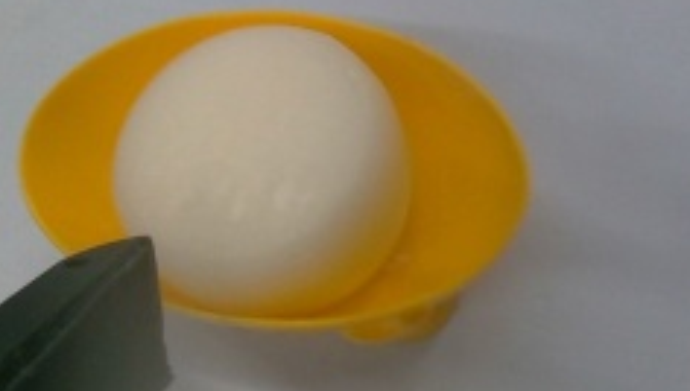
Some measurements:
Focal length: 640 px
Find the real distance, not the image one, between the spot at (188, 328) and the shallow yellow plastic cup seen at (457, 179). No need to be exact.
10 cm
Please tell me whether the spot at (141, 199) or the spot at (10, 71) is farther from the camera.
the spot at (10, 71)
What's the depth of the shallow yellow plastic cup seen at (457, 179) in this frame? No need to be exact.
15 cm
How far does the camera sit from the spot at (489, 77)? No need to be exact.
20 cm
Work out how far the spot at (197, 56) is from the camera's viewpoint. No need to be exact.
15 cm
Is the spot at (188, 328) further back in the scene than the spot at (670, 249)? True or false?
true
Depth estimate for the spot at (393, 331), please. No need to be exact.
18 cm
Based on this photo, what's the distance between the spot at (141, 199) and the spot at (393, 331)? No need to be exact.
8 cm
